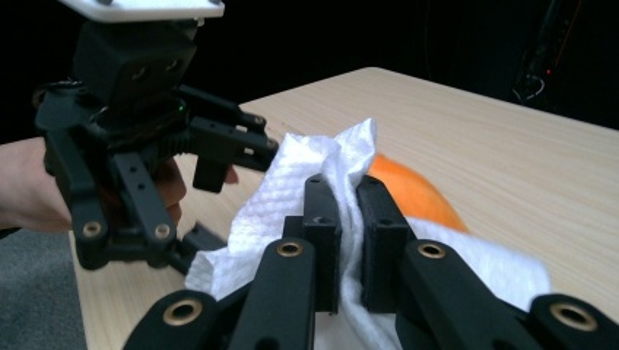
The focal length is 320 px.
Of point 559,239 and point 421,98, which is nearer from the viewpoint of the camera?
point 559,239

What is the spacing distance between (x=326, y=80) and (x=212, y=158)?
50.1cm

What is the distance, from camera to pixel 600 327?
5.0cm

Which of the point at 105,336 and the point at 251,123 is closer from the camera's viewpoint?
the point at 251,123

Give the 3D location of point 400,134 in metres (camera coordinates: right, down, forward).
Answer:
(0.125, -0.055, 0.434)

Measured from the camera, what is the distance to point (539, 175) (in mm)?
341

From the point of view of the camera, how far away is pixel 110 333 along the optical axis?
216mm

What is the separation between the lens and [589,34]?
145.1 centimetres

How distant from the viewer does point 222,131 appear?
6.76 inches

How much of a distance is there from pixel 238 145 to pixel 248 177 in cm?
19.4

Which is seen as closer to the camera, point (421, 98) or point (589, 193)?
point (589, 193)

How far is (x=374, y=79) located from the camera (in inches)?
24.94

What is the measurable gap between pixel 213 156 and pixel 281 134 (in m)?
0.276

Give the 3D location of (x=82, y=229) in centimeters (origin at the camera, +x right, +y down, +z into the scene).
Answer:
(-8.0, 1.9, 11.1)

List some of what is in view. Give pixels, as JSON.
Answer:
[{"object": "toy", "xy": [413, 193]}]

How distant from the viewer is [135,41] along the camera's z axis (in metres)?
0.136

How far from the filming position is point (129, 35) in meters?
0.135

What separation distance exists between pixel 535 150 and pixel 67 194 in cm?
45.2
